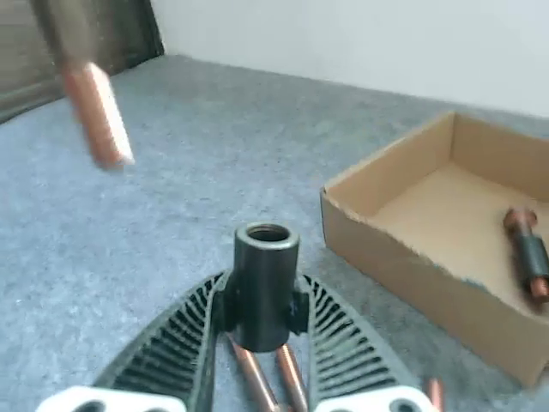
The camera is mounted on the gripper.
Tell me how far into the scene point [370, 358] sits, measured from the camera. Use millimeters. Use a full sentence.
From where the picture was taken, point [370, 358] is about 86 millimeters away.
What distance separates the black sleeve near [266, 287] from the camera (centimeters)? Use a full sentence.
Seen from the camera, the black sleeve near [266, 287] lies at a depth of 10.7 centimeters.
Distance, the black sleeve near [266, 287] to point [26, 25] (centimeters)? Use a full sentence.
The black sleeve near [266, 287] and point [26, 25] are 64.5 centimeters apart.
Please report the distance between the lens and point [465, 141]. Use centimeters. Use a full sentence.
Point [465, 141] lies at roughly 32.6 centimeters from the camera.
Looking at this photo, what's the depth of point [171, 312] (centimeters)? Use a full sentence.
Point [171, 312] lies at roughly 10.2 centimeters from the camera.
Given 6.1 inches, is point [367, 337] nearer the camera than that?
yes
